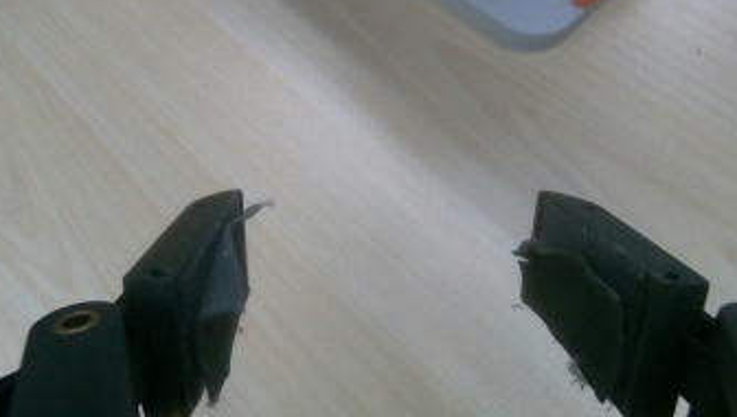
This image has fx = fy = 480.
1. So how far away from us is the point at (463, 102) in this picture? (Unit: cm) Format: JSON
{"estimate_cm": 22.2}
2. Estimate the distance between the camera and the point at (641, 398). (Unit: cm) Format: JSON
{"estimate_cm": 7.5}
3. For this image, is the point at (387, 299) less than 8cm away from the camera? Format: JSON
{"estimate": false}
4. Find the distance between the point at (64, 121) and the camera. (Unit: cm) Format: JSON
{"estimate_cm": 22.5}
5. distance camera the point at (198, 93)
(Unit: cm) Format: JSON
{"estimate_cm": 22.8}
